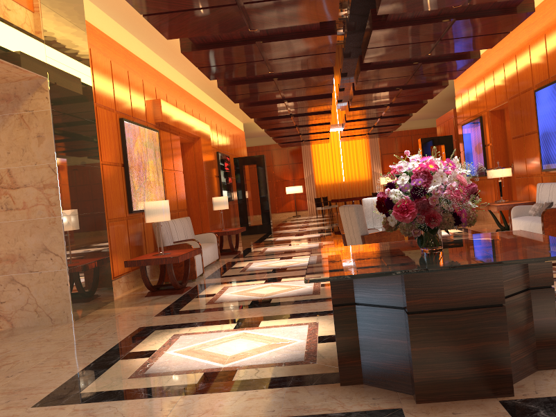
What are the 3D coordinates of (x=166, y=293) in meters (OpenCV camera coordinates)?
(-1.51, 1.14, 8.33)

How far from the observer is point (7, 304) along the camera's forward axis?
696cm

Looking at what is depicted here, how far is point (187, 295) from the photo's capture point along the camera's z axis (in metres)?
8.06

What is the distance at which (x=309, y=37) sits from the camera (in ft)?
27.4

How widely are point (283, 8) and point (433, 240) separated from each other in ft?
13.2

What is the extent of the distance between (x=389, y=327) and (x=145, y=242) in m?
7.10

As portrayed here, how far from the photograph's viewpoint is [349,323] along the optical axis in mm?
3719

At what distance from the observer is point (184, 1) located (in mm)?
6327

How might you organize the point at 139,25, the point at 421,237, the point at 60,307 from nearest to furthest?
1. the point at 421,237
2. the point at 60,307
3. the point at 139,25

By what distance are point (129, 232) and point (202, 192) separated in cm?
550

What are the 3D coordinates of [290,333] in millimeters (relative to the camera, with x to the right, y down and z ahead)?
(105, 1071, 5274)

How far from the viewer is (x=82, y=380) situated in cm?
447

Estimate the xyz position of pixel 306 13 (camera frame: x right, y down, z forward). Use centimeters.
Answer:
(34, -229, 718)

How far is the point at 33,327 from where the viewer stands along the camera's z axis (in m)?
6.82

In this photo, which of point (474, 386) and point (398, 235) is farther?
point (398, 235)

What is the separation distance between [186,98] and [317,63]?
506 centimetres

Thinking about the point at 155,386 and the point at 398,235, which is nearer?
the point at 155,386

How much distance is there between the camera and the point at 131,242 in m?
9.32

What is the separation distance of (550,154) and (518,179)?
2.11 meters

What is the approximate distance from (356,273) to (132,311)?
466 centimetres

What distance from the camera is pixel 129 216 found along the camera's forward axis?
9.41 metres

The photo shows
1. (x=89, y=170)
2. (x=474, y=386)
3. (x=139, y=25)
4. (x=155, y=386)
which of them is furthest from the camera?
(x=139, y=25)

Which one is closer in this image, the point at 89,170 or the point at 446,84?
the point at 89,170
